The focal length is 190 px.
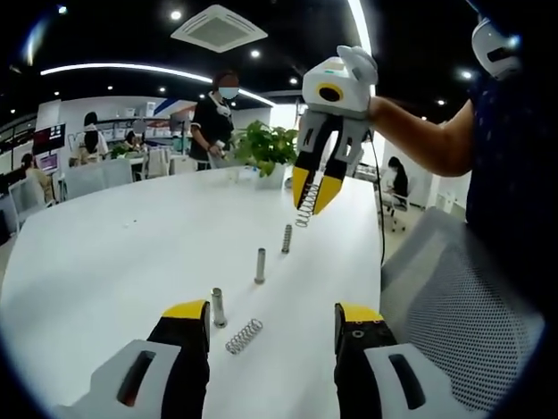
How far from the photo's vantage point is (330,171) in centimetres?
20.4

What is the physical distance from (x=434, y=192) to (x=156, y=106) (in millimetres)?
7400

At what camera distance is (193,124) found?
4.241ft

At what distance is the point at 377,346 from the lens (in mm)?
54

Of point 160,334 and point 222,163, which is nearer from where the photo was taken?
point 160,334

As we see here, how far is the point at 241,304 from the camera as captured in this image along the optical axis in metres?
0.231

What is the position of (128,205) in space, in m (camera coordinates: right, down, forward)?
(-0.542, -0.021, 0.521)

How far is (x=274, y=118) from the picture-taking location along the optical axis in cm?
543.7

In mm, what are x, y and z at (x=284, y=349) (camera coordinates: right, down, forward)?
(6, 156, 169)

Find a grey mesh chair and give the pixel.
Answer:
[450,290]

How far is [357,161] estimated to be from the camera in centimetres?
20.0

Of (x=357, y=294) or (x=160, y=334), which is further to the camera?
(x=357, y=294)

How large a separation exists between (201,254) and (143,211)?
330 millimetres

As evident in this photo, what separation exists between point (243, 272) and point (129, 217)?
410 mm

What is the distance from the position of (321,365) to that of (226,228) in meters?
0.372

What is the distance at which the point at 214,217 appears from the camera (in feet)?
1.656

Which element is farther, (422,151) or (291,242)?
(291,242)

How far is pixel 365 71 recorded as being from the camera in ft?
0.466
